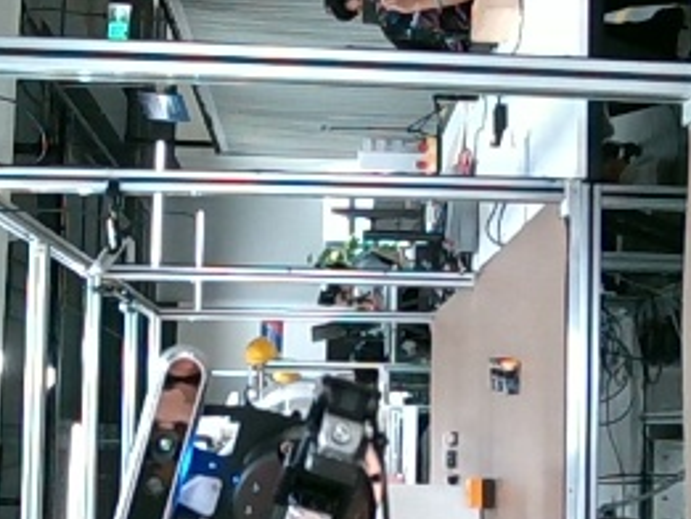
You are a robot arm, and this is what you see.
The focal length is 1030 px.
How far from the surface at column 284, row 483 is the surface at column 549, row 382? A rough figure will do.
6 feet
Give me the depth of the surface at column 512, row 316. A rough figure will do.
8 feet
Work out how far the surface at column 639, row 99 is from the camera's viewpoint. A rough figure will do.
4 feet
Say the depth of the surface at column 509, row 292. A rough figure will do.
9 feet
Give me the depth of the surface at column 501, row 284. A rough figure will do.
9 feet
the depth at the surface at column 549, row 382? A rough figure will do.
7 feet
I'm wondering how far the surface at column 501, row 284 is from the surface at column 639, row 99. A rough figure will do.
5 feet
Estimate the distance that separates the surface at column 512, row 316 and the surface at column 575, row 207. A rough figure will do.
2 feet
